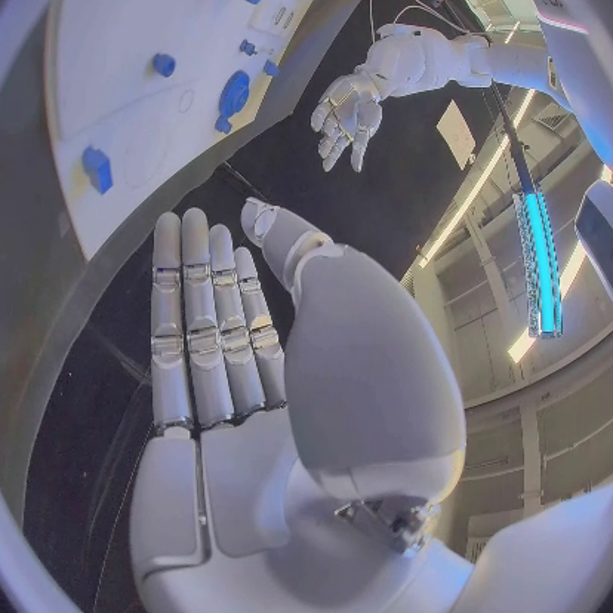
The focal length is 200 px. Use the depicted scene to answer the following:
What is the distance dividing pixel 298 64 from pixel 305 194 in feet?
2.01

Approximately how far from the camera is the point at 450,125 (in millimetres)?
822

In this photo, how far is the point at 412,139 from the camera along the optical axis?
874 mm

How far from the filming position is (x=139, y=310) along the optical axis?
545mm

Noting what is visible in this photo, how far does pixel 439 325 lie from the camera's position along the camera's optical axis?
224.5 cm

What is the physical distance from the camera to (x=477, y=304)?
235.1 cm

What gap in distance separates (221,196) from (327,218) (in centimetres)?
55.5

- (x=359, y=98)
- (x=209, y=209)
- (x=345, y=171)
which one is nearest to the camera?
(x=359, y=98)

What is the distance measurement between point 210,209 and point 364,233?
2.659ft

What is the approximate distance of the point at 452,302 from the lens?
2.65 meters

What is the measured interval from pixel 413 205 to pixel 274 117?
89.6cm

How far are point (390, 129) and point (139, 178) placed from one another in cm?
115.5

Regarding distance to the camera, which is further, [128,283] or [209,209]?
[209,209]

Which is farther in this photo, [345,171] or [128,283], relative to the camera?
[345,171]

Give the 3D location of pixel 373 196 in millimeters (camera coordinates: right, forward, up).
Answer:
(374, 997, 482)

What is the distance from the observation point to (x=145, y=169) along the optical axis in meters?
0.15

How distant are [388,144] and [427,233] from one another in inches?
19.55

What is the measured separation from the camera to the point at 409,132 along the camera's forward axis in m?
0.86

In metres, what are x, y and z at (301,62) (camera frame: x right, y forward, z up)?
(-0.012, 0.371, 0.514)

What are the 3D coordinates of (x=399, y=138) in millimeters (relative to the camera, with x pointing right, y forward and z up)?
(515, 874, 730)

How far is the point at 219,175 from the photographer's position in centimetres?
81.4

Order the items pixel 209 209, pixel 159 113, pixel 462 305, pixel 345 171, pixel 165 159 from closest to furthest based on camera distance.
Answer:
pixel 159 113, pixel 165 159, pixel 209 209, pixel 345 171, pixel 462 305

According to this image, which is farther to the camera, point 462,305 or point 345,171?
point 462,305
